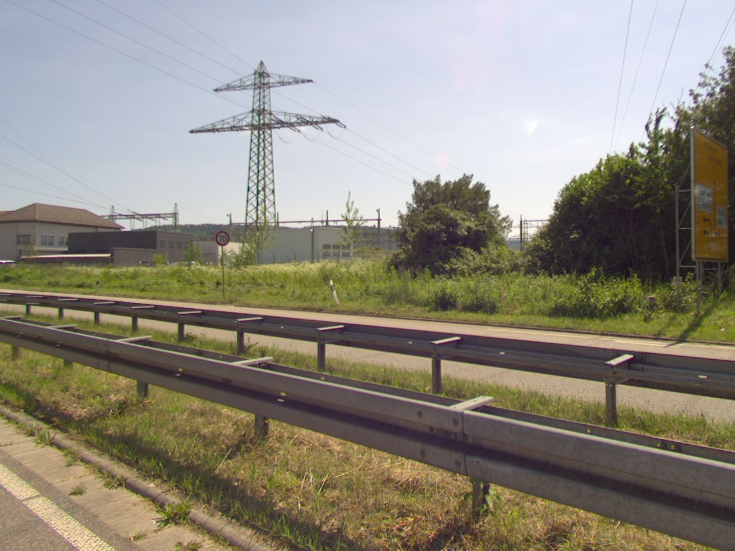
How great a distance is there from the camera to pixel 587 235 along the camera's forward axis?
83.8 ft

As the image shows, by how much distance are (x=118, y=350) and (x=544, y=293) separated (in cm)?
1324

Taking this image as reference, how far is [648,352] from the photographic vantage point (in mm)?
11294

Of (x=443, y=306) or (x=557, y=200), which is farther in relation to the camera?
(x=557, y=200)

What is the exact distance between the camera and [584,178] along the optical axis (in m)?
25.9

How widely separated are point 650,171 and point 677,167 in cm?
109

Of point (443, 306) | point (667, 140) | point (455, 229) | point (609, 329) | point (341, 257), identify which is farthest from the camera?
point (341, 257)

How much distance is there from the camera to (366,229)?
37035mm

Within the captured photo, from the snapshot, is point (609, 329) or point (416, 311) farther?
point (416, 311)

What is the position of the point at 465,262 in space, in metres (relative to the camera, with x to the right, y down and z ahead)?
(4.81, -0.61, 28.27)

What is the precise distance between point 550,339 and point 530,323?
2.76 m

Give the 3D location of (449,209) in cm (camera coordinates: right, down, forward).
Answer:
(484, -377, 3384)

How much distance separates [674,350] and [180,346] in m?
9.38

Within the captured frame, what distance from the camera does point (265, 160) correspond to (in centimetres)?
6671

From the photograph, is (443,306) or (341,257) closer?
(443,306)

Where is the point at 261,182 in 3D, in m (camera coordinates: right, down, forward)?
(-11.55, -9.91, 64.71)

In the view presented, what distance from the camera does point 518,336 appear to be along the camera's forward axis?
1456cm

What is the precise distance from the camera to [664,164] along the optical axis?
2328cm

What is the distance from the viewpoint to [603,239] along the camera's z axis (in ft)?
81.8

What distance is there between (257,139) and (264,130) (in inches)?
48.5

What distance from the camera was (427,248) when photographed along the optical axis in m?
31.0

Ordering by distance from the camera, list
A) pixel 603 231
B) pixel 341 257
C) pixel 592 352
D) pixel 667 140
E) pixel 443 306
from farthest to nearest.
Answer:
pixel 341 257 → pixel 603 231 → pixel 667 140 → pixel 443 306 → pixel 592 352

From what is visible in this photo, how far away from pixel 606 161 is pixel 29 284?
4652 cm
